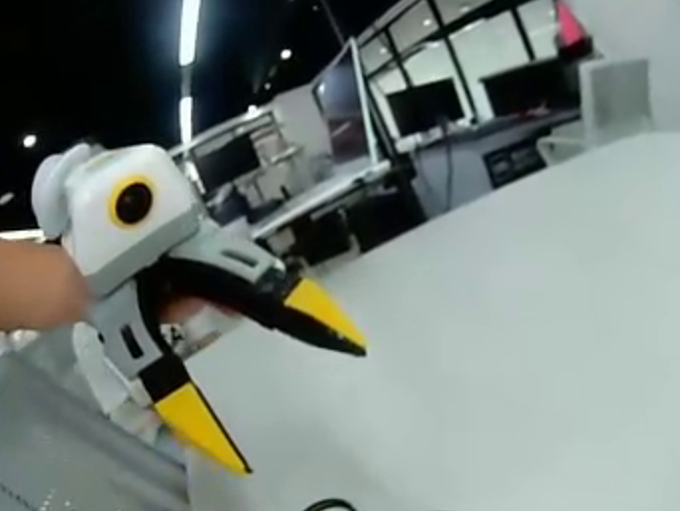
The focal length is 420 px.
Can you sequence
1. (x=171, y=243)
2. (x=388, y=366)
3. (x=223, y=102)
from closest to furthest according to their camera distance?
(x=171, y=243) → (x=388, y=366) → (x=223, y=102)

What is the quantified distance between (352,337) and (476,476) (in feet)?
0.318

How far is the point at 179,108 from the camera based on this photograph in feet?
13.518

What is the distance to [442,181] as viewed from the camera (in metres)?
2.177

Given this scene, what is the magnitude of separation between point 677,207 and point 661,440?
37.3 centimetres

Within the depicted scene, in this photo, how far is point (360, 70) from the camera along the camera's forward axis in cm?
67.2

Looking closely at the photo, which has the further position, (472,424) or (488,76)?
(488,76)

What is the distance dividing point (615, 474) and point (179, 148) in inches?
192.53

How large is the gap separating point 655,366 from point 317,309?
7.93 inches

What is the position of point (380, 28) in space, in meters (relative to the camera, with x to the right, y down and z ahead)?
(0.313, -2.385, 3.938)

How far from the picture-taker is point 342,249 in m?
3.198

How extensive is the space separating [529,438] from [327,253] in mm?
3046

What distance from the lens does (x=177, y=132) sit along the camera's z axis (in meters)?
4.465

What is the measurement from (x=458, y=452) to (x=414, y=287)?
0.861 ft

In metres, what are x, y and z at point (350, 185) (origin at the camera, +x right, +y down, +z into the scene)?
(0.016, -0.116, 0.694)

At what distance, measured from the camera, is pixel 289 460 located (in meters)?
0.264

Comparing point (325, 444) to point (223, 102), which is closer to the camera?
point (325, 444)

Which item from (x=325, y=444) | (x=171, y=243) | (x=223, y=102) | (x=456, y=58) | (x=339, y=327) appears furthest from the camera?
(x=223, y=102)

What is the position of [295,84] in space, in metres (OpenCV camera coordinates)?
(-0.591, -2.060, 4.765)

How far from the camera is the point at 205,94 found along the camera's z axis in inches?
162.98

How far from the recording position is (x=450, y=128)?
253.6 cm

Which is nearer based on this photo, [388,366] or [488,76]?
[388,366]

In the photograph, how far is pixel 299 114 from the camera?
4.728 metres
